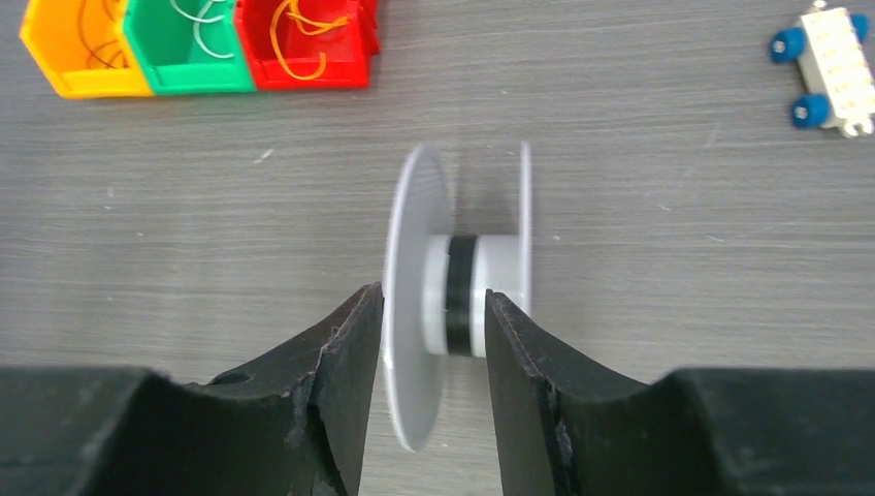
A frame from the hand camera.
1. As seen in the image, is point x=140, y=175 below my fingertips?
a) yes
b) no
b) no
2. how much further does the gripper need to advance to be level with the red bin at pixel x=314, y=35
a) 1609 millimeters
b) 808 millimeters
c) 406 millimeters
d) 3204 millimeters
c) 406 millimeters
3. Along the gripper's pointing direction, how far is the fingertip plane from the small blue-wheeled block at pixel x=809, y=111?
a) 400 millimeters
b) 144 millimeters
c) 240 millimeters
c) 240 millimeters
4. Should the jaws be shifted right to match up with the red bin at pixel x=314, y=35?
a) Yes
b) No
b) No
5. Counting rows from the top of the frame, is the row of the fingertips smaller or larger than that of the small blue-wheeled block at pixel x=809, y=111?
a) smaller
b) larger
b) larger
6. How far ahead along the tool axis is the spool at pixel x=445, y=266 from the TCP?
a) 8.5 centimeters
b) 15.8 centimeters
a) 8.5 centimeters
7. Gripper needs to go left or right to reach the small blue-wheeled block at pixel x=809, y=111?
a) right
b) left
a) right
